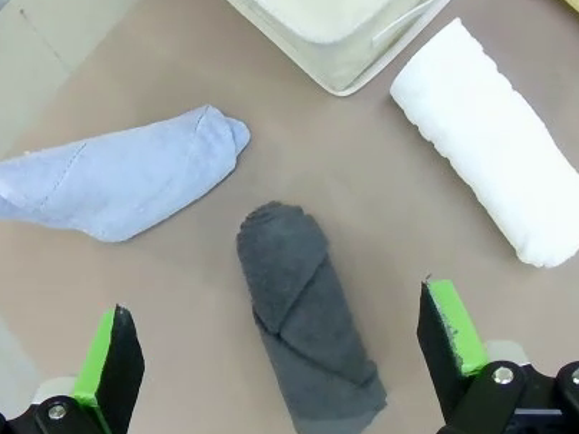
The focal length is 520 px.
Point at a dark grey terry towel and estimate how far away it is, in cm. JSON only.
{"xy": [333, 393], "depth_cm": 38.6}
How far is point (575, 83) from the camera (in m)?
0.411
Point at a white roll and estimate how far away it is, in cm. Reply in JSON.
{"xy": [463, 106], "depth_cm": 38.0}
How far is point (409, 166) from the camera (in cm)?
45.6
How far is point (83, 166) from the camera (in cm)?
41.8
